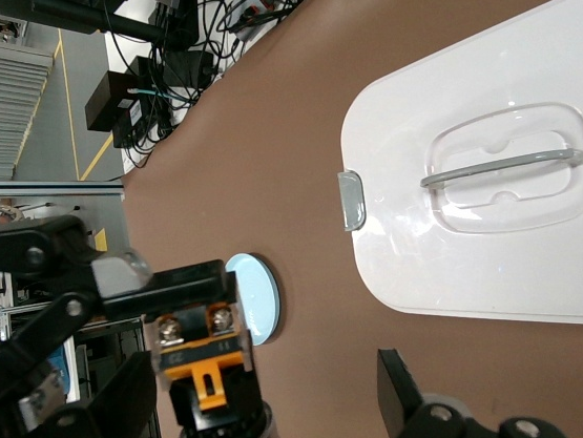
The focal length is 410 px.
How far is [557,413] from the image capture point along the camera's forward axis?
0.440 meters

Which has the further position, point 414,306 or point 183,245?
point 183,245

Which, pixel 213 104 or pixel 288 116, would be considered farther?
pixel 213 104

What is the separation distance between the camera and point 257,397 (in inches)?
6.37

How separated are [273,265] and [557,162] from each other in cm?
55.6

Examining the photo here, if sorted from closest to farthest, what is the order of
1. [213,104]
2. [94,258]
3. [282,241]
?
[94,258] < [282,241] < [213,104]

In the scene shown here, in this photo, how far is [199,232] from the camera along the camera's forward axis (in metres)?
0.987

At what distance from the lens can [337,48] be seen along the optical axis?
25.20 inches

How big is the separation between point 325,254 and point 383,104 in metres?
0.330

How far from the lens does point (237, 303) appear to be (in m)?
0.162

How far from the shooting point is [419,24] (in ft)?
1.754

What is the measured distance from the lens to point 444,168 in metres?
0.365

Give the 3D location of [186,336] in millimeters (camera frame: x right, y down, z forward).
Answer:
(-40, 44, 154)

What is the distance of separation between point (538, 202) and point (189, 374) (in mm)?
287

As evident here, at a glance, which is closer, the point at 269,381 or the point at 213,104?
the point at 269,381

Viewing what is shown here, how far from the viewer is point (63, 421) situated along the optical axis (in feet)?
0.347

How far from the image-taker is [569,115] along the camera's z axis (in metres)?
0.293

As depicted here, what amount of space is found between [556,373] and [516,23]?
0.360 m

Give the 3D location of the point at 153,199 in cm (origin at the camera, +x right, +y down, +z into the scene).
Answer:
(-39.3, -5.7, 115.9)

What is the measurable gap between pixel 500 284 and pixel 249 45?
2.218ft

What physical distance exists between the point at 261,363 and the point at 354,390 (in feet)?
0.798

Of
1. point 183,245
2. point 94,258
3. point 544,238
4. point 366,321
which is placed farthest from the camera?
point 183,245

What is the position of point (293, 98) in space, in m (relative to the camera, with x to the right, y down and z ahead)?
(0.004, -0.215, 0.720)
